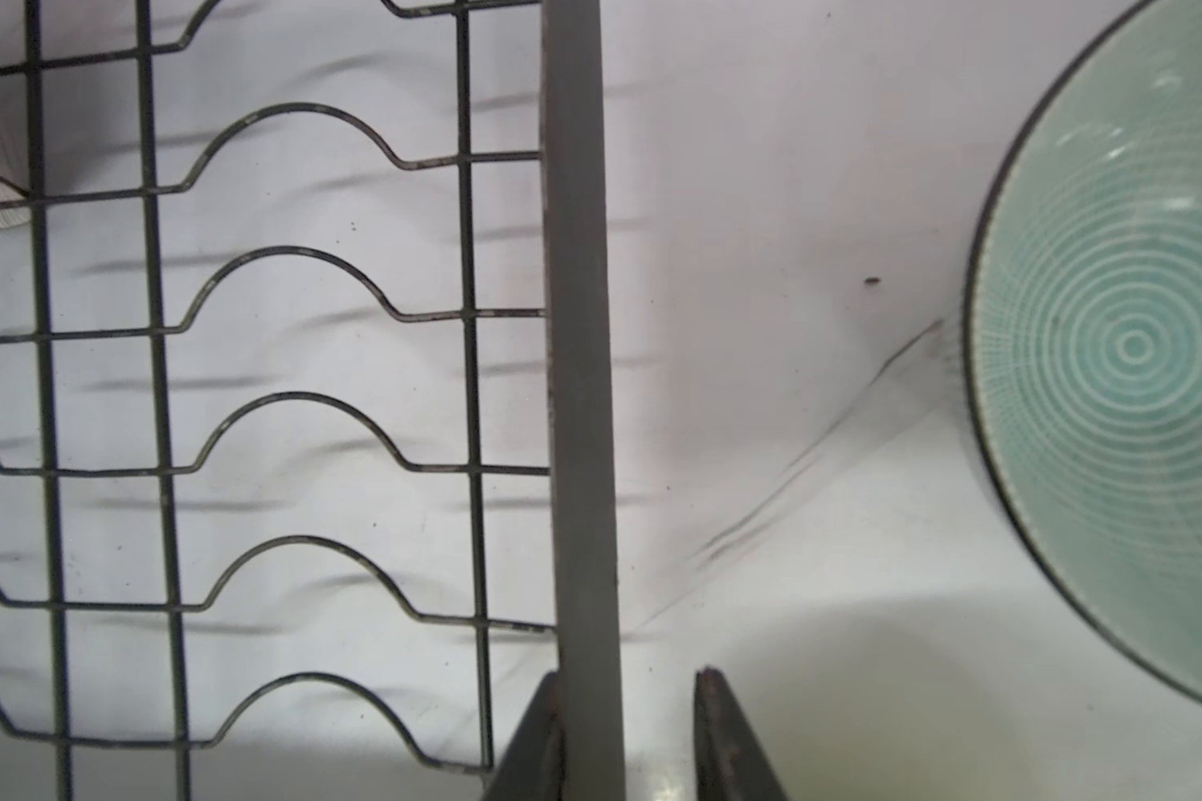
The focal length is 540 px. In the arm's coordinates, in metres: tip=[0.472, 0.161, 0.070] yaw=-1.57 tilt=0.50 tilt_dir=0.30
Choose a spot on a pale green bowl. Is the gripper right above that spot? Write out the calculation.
Pale green bowl: pixel (1195, 356)
Where the gripper would land: (621, 704)
Offset right in the picture ≈ 0.122 m
Offset up in the picture ≈ 0.059 m
Picture right, in the arm's axes = (cos(yaw), sin(yaw)) = (cos(-1.57), sin(-1.57)) = (0.001, -1.000)
Picture up, in the arm's axes = (-sin(yaw), cos(yaw)) = (1.000, 0.001)
Move = offset right × picture right + offset up × picture up = 0.122 × (0.001, -1.000) + 0.059 × (1.000, 0.001) = (0.059, -0.122) m
Target = tip + move = (0.472, 0.161) + (0.059, -0.122) = (0.531, 0.039) m
Length of the move = √(0.059² + (-0.122)²) = 0.136 m
Lined up (within 0.02 m)? 0.136 ≥ 0.02, so no
